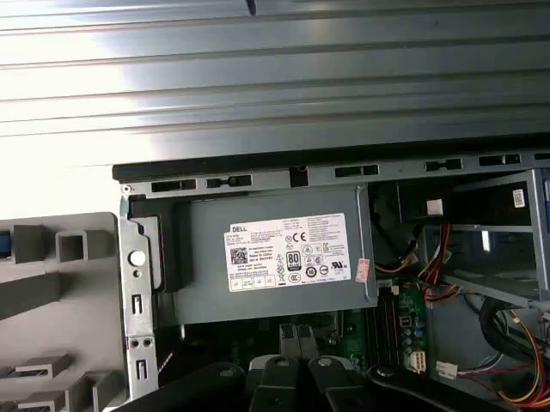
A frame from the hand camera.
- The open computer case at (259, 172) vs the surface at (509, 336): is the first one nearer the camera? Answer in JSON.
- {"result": true}
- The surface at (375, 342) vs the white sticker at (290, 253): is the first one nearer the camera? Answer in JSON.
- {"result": false}
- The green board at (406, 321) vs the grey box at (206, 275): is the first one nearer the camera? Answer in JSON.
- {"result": false}
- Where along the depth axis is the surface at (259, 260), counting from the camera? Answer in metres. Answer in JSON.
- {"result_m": 0.215}
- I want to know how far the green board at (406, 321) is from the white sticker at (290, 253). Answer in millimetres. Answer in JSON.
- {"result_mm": 203}
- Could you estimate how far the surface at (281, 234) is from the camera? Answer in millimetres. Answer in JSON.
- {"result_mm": 216}
